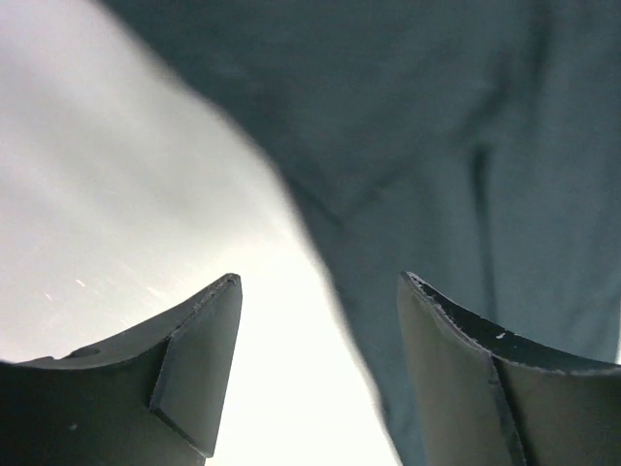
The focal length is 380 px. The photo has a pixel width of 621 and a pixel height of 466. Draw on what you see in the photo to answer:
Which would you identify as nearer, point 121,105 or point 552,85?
point 121,105

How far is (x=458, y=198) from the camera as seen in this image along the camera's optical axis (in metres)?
0.227

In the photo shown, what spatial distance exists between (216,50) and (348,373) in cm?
20.6

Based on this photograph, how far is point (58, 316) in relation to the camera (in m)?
0.172

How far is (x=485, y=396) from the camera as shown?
68 millimetres

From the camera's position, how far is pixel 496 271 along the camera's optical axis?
0.268 m

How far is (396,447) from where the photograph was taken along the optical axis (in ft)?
1.010

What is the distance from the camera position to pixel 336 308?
0.228 m

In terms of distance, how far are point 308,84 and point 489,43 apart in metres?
0.103

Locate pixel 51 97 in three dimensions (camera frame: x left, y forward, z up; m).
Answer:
(0.099, 0.141, 0.051)

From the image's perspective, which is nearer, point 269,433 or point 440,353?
point 440,353

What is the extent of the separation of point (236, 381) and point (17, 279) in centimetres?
12.2

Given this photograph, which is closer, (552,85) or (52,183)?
(52,183)

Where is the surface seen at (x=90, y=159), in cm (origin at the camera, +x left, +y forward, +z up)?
(9.2, 15.3, 3.0)

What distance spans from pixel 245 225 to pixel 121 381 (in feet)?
0.427

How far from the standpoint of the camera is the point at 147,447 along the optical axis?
0.239 feet

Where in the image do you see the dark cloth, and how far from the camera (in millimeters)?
(437, 146), 207 millimeters

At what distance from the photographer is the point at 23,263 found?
159mm
